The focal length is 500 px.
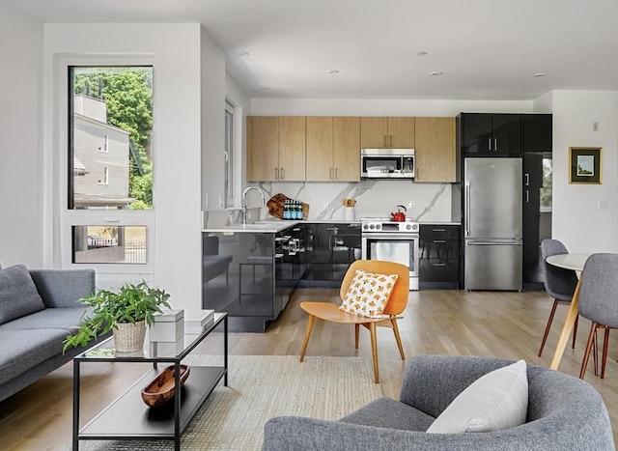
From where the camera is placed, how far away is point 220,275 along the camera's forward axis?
4.31m

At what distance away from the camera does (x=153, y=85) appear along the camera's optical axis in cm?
429

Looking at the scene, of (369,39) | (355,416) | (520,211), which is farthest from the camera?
(520,211)

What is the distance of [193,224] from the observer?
4.25 meters

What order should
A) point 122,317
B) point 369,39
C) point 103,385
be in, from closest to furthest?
1. point 122,317
2. point 103,385
3. point 369,39

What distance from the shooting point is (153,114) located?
4.32 metres

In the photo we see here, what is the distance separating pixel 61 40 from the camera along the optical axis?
4219 mm

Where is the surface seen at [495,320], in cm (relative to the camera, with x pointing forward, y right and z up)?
(484, 182, -92)

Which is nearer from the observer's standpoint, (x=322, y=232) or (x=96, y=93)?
(x=96, y=93)

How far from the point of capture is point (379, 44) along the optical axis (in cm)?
470

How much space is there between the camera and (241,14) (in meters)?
3.96

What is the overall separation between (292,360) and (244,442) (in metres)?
1.25

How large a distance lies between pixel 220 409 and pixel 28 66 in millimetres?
3198

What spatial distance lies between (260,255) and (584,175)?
4752 mm

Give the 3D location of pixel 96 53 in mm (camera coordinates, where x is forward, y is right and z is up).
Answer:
(4262, -1827, 1475)

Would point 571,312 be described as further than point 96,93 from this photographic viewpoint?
No

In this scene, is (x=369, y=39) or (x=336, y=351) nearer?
(x=336, y=351)

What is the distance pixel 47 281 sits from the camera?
3430 mm

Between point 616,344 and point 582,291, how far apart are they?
130 centimetres

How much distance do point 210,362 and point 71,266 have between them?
179 centimetres

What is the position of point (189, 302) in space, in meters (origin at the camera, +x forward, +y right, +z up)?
(4.30, -1.03, -0.67)

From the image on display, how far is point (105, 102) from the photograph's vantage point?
4402 mm

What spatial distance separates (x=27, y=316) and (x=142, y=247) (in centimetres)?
134
